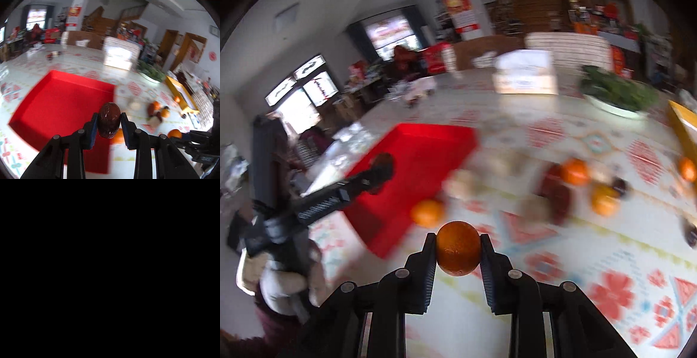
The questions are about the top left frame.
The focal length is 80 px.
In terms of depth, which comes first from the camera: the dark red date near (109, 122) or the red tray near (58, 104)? dark red date
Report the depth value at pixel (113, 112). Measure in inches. 4.2
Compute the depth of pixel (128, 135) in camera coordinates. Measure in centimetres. 7.3
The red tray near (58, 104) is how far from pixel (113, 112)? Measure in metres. 0.168
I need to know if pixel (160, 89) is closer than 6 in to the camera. No.
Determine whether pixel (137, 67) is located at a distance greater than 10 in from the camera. Yes.
